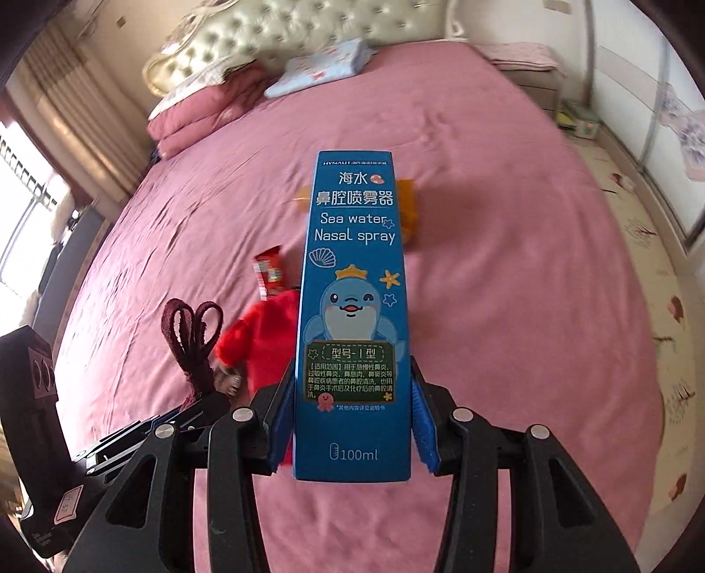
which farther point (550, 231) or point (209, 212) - point (209, 212)
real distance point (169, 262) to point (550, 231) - 78.5 centimetres
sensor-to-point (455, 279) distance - 31.8 centimetres
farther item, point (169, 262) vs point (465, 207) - point (169, 262)
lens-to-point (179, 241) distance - 59.4 centimetres
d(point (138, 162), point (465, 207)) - 230.6 centimetres
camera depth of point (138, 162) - 142.3 centimetres
